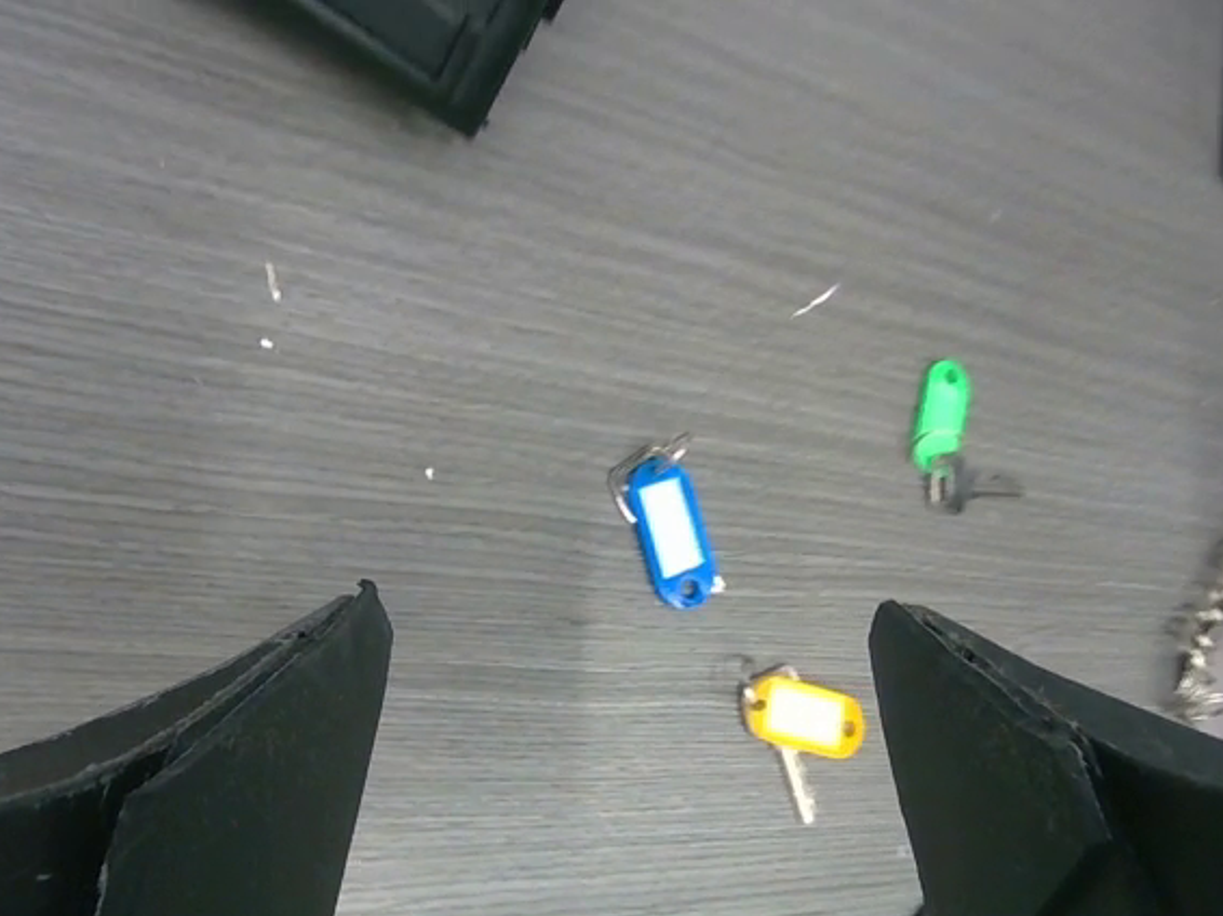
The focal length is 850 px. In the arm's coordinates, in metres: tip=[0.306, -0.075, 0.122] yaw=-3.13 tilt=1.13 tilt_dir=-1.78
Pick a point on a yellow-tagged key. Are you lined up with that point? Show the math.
Yellow-tagged key: at (800, 716)
Where the gripper would land if it went straight down: (481, 651)
Error right in the image ≈ 0.107 m
Error up in the image ≈ -0.019 m
Image right, in the arm's axes = (cos(yaw), sin(yaw)) = (cos(-3.13), sin(-3.13)) = (-1.000, -0.012)
Image up, in the arm's axes = (-sin(yaw), cos(yaw)) = (0.012, -1.000)
Move = error right × image right + error up × image up = 0.107 × (-1.000, -0.012) + (-0.019) × (0.012, -1.000) = (-0.107, 0.018) m
Goal = tip + move = (0.306, -0.075) + (-0.107, 0.018) = (0.199, -0.057) m
Length of the move = √((-0.107)² + 0.018²) = 0.109 m
Lined up (within 0.02 m)? 0.109 ≥ 0.02, so no
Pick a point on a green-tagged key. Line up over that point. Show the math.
Green-tagged key: at (945, 398)
Where the gripper would land if it went straight down: (481, 651)
Error right in the image ≈ 0.179 m
Error up in the image ≈ 0.101 m
Image right, in the arm's axes = (cos(yaw), sin(yaw)) = (cos(-3.13), sin(-3.13)) = (-1.000, -0.012)
Image up, in the arm's axes = (-sin(yaw), cos(yaw)) = (0.012, -1.000)
Move = error right × image right + error up × image up = 0.179 × (-1.000, -0.012) + 0.101 × (0.012, -1.000) = (-0.178, -0.103) m
Goal = tip + move = (0.306, -0.075) + (-0.178, -0.103) = (0.128, -0.178) m
Length of the move = √((-0.178)² + (-0.103)²) = 0.206 m
Lined up before the move (within 0.02 m)? 0.206 ≥ 0.02, so no
